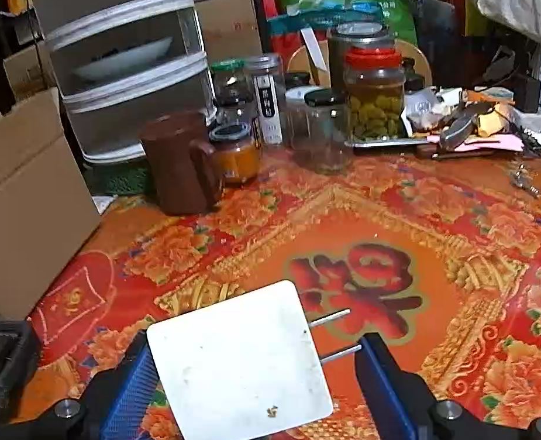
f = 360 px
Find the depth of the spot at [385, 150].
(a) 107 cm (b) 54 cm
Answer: b
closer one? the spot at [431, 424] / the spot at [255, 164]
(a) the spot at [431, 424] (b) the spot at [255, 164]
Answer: a
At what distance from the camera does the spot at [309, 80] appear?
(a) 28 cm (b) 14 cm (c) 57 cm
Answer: c
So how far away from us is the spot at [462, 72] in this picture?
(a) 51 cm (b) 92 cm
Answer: b
